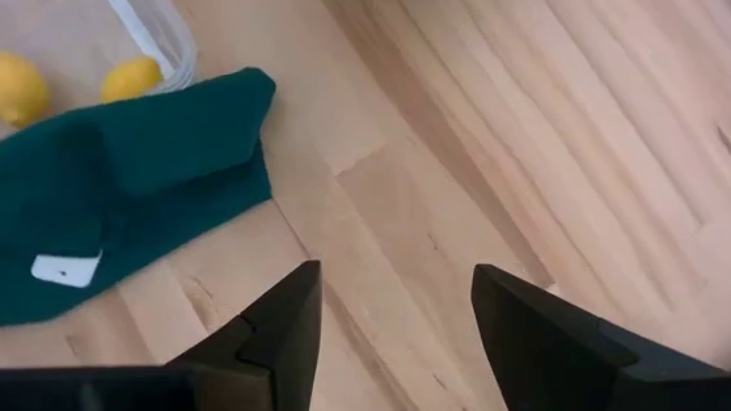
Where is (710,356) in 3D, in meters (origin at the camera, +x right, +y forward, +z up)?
(0.245, 0.307, -0.108)

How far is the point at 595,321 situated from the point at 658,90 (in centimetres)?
32.3

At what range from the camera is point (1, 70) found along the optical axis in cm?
27.9

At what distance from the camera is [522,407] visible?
3.36 inches

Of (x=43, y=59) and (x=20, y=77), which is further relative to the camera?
(x=43, y=59)

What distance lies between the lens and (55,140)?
0.738 feet

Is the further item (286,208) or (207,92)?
(286,208)

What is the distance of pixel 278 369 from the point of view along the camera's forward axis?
2.43 inches

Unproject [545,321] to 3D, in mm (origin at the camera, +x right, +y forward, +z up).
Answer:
(32, 76, -21)

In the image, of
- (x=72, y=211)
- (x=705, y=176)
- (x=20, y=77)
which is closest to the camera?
(x=72, y=211)

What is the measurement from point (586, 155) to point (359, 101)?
0.566 feet

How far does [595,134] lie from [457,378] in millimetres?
206

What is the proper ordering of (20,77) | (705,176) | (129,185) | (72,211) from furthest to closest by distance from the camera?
(705,176), (20,77), (72,211), (129,185)

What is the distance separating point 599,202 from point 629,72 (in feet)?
0.335

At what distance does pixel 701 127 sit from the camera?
32.2cm

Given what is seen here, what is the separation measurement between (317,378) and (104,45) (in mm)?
300

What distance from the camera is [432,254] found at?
0.311m

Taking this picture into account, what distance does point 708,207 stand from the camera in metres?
0.316

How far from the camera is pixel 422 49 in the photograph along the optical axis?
1.073 ft

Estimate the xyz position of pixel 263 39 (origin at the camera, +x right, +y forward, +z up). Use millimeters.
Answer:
(-78, 327, 128)

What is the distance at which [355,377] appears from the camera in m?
0.302

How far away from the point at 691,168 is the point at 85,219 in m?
0.423
